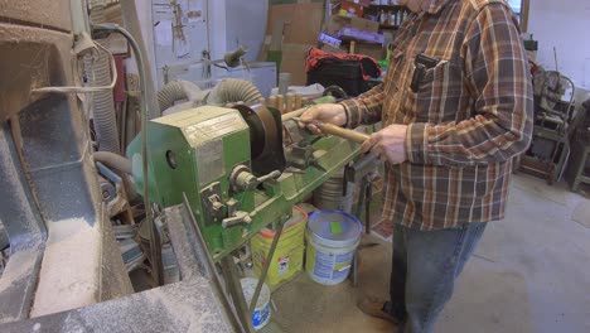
What's the z-distance of the plastic container at x=283, y=250 from the camera? In cm, please. No need to be exact. Don't use digits.
=> one hundred ninety-seven centimetres
i need the depth for the white plastic bucket at x=330, y=245
In cm, please. No need to be exact. Don't use digits.
=> one hundred ninety-three centimetres
I'm wondering how far the plastic container at x=283, y=250 is from the white plastic bucket at x=330, y=245. In cm, please. No need to be exact. Don't use digits.
=> twenty-three centimetres
Looking at the plastic container at x=283, y=250, how wide is it? In cm, please. No need to be exact. Don't use digits.
=> twenty-six centimetres
how wide the flannel shirt sleeve at x=489, y=99 is? In cm, please. No need to be exact. Don't use digits.
=> twenty centimetres
